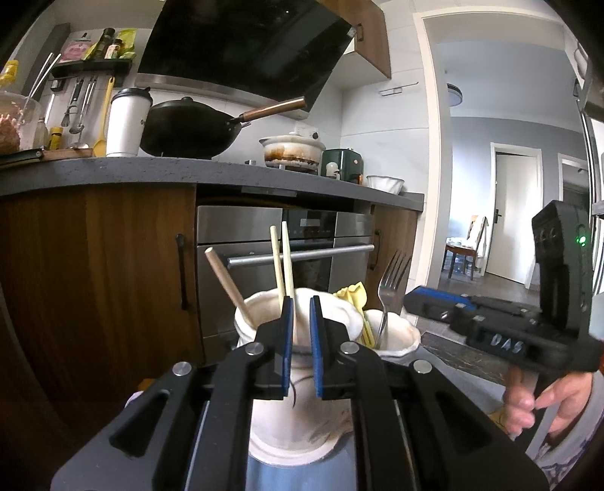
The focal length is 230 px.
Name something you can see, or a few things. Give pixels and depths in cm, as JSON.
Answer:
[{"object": "larger jar", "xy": [298, 382], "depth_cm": 11.8}, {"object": "wooden handle", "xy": [225, 281], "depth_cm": 11.8}]

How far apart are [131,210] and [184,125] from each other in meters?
0.305

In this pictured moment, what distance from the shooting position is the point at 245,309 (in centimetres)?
12.9

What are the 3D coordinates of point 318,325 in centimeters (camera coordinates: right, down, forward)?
(0.8, 3.2, 9.3)

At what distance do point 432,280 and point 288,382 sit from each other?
4.198 feet

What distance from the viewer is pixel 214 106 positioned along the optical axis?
870 mm

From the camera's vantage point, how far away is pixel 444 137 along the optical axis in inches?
37.26

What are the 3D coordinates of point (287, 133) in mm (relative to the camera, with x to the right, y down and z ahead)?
(-64, -612, 1142)

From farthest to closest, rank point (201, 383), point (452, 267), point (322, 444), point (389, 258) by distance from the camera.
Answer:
point (452, 267)
point (389, 258)
point (322, 444)
point (201, 383)

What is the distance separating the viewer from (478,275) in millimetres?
2651

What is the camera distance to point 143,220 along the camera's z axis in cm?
34.3

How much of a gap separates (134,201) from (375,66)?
4.304 ft

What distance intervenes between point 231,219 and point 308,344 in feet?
1.274

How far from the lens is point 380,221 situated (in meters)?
0.826

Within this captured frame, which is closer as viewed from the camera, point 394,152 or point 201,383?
point 201,383

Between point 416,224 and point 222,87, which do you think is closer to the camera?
point 222,87

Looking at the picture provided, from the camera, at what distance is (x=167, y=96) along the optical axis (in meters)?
0.721

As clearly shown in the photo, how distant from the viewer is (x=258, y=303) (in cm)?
16.6
